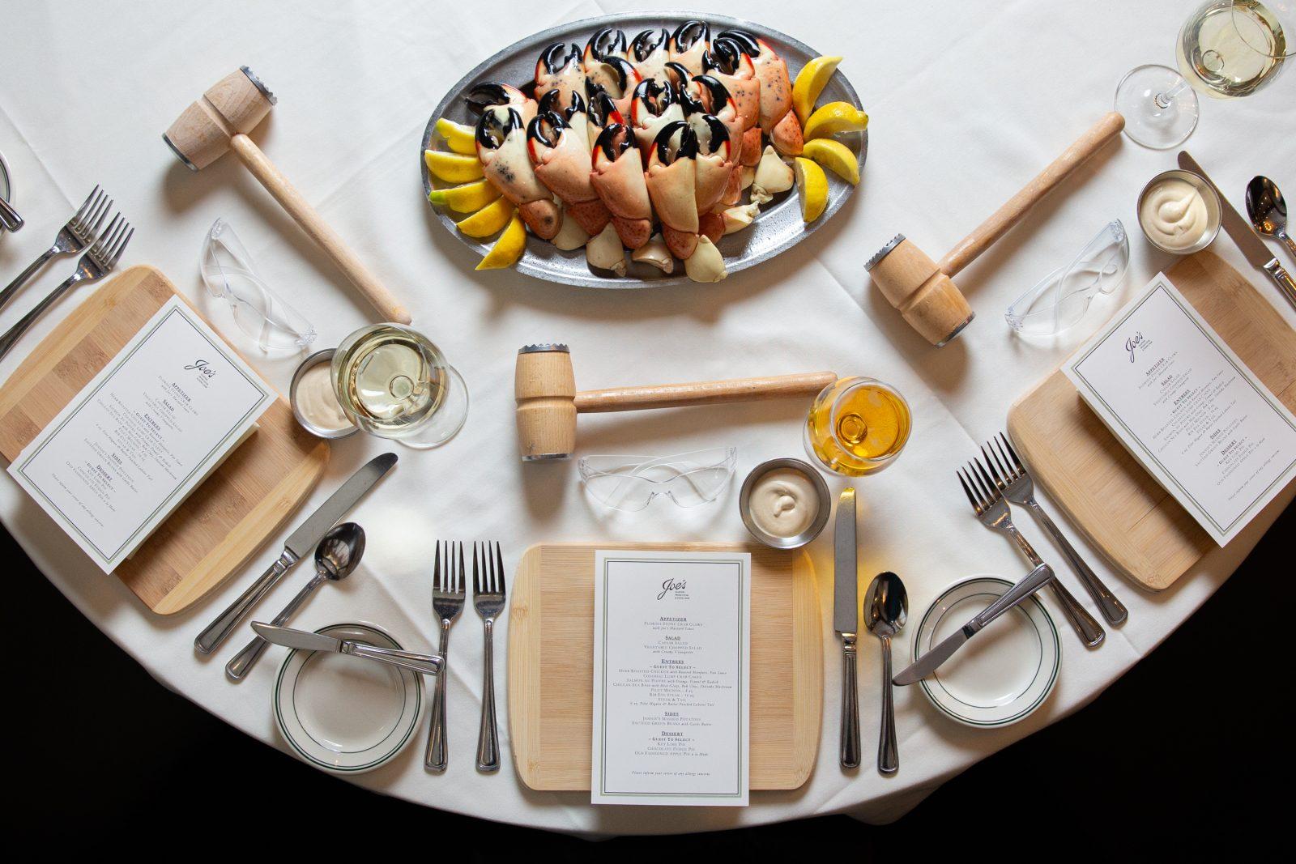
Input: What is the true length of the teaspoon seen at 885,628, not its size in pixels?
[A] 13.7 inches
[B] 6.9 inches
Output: B
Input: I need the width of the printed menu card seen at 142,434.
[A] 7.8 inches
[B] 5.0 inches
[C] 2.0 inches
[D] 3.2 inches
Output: B
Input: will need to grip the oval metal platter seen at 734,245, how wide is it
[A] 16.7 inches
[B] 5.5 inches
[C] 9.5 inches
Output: C
